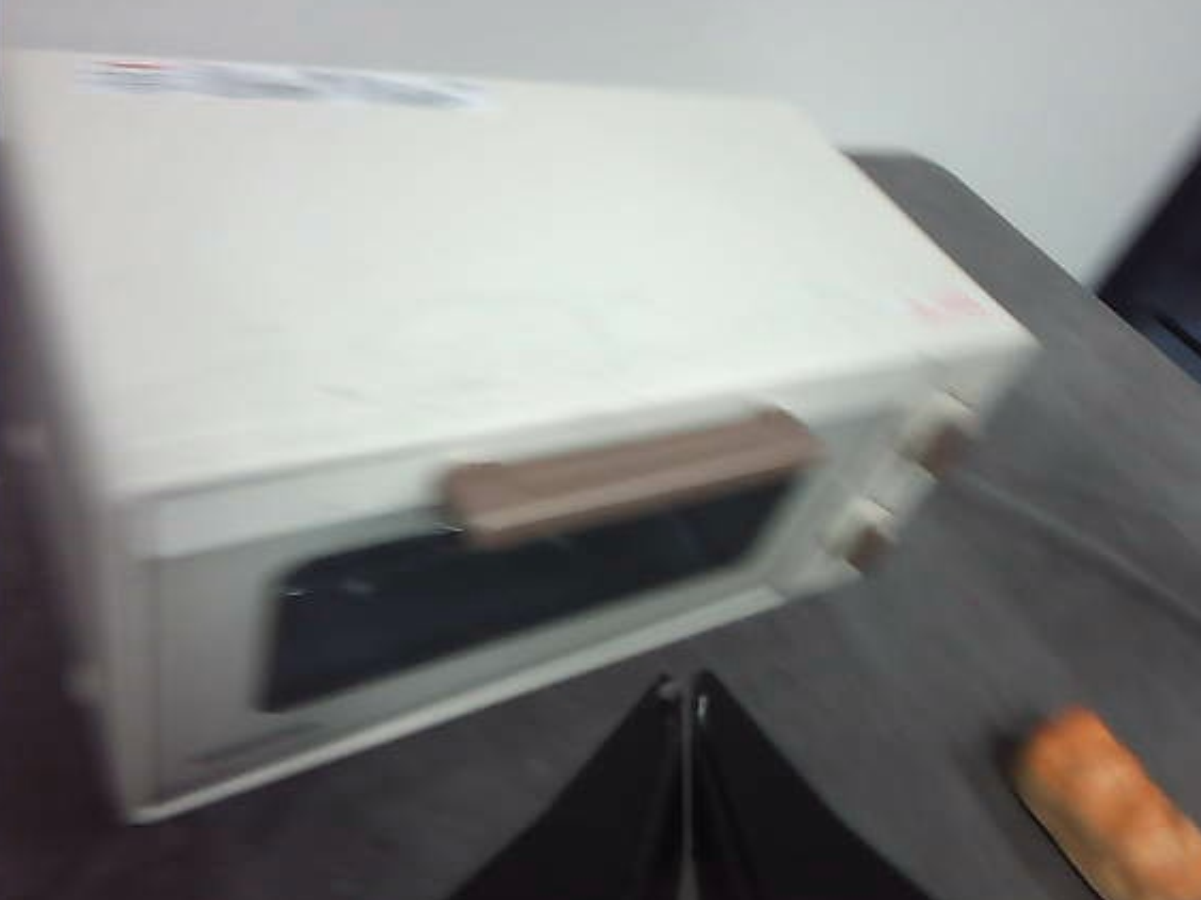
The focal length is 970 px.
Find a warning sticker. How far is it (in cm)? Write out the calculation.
Pixel: (114, 75)
Edge pixels: (79, 72), (482, 92)
Size in pixels = sqrt((482 - 79)^2 + (92 - 72)^2) = 403 px
Real size ≈ 14.9 cm
Distance from the camera = focal length * real size / size in pixels = 970 * 14.9 / 403 = 35.9 cm
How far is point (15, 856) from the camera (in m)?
0.34
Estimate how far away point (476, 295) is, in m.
0.32
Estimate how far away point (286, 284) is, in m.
0.29
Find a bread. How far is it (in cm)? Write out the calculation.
Pixel: (1082, 783)
Edge pixels: (1076, 865), (1159, 792)
Size in pixels = sqrt((1159 - 1076)^2 + (865 - 792)^2) = 111 px
Real size ≈ 5.5 cm
Distance from the camera = focal length * real size / size in pixels = 970 * 5.5 / 111 = 48.1 cm
